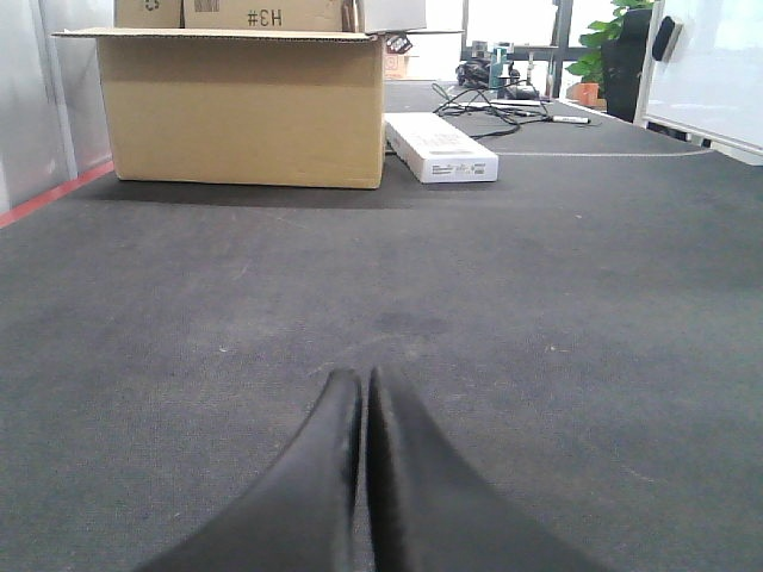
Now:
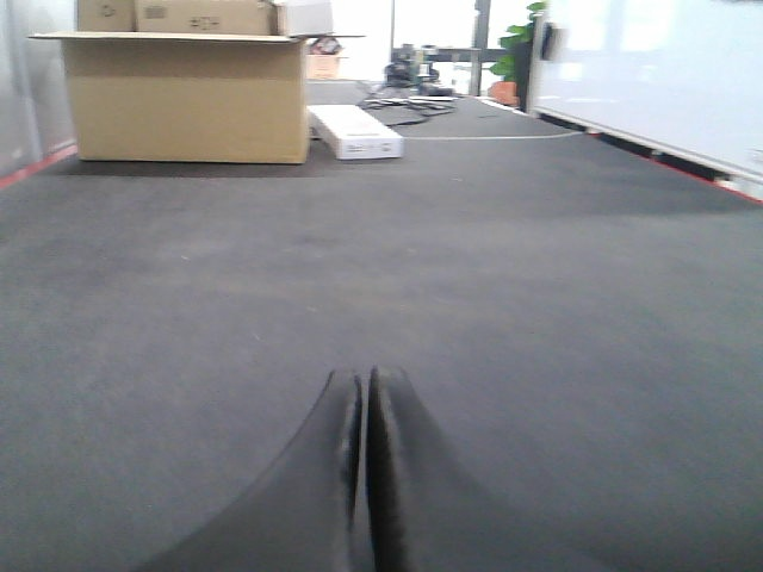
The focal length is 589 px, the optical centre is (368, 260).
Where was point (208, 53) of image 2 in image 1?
[268, 53]
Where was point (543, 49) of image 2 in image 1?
[659, 48]
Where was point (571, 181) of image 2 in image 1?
[737, 224]
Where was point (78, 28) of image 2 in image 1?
[116, 23]
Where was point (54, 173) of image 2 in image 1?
[85, 196]
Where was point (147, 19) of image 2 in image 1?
[196, 13]
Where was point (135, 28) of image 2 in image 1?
[182, 23]
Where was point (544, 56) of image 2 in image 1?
[661, 56]
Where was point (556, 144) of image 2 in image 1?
[688, 166]
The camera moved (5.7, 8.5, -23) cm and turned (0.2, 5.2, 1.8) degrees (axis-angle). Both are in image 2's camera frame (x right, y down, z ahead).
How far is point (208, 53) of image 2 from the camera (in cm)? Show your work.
Same point in image 1: (268, 53)
Lens distortion: small
Corrected for the turn = (268, 53) rotated by (-0.2, -5.2, -1.8) degrees = (206, 55)
Parallax in x = 206 - 208 = -2 px, too small to triangulate
Depth by eye: about 113.3 cm
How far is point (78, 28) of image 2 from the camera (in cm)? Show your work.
Same point in image 1: (116, 23)
Lens distortion: small
Corrected for the turn = (116, 23) rotated by (-0.2, -5.2, -1.8) degrees = (43, 24)
Parallax in x = 43 - 78 = -35 px
Pixels from centre = 43 - 368 = -325 px
Depth = (focal length * move right - pixels from centre * move ahead) / parallax = (589 * 5.7 - (-325) * (-23)) / (-35) = (3357.3 - 7475) / (-35) = -4117.7 / (-35) = 117.6 cm
